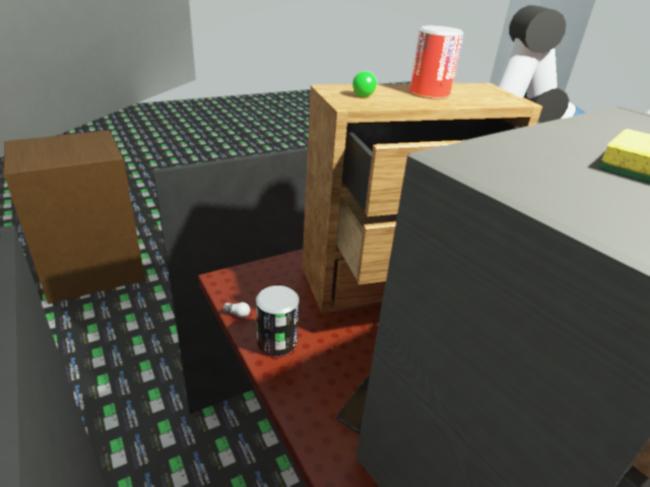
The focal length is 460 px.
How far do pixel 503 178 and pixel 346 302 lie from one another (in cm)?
57.2

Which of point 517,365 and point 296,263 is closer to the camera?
point 517,365

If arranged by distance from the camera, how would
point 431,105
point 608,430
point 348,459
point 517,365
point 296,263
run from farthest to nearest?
point 296,263
point 431,105
point 348,459
point 517,365
point 608,430

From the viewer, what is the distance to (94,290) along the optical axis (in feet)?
7.305

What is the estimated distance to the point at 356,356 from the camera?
2.770ft

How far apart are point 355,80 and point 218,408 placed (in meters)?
1.386

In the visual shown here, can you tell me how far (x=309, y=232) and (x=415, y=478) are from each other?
53.5 cm

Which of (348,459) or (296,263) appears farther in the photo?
(296,263)

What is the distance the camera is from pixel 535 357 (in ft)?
1.195

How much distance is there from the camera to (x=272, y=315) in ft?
2.539

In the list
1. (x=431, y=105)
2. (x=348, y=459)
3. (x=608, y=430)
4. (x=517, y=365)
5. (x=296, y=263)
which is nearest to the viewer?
(x=608, y=430)

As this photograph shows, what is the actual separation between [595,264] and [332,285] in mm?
661

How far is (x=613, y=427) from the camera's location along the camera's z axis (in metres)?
0.325

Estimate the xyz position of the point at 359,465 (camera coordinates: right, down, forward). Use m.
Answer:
(0.049, 0.322, 0.666)

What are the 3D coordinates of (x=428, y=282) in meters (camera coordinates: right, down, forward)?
(0.100, 0.038, 0.445)

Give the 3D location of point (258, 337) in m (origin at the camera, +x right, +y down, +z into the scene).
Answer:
(-0.120, 0.169, 0.826)

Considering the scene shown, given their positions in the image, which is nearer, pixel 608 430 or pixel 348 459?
pixel 608 430

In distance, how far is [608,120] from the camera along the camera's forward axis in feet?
1.854

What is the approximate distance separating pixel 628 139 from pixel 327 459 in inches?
21.78

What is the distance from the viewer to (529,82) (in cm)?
109.2

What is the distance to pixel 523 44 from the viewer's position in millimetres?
1010

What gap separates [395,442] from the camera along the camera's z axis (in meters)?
0.573

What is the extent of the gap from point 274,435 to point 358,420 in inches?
41.03
